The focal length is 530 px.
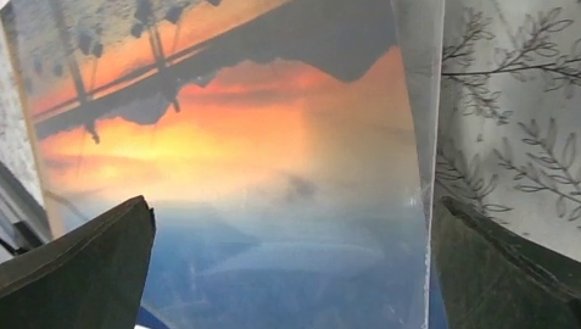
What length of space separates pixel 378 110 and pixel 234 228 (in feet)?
0.39

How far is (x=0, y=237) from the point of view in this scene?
594 millimetres

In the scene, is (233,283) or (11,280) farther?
(233,283)

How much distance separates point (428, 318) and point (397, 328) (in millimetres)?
17

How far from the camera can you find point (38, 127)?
454 mm

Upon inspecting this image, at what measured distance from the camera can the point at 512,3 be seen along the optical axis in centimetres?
14.3

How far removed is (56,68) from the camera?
1.266 feet

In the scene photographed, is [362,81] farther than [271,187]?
No

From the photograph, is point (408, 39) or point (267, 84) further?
point (267, 84)

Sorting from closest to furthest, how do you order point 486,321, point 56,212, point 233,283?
1. point 486,321
2. point 233,283
3. point 56,212

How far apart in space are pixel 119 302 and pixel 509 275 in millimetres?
83

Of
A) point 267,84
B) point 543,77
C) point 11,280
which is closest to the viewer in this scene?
point 11,280

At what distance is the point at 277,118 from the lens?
0.735ft

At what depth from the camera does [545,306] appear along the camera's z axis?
0.265ft

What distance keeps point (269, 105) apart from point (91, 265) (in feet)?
0.43

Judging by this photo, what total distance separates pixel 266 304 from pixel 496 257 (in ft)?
0.61

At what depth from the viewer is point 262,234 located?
255 mm

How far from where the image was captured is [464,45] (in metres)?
0.16

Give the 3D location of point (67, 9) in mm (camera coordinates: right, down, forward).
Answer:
(-148, -103, 345)

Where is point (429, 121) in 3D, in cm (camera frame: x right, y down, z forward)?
(4.5, -1.4, 17.2)

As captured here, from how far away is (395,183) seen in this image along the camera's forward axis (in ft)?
0.62

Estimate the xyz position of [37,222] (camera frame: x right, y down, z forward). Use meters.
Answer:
(-0.258, 0.058, 0.537)

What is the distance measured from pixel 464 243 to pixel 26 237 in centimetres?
55.9
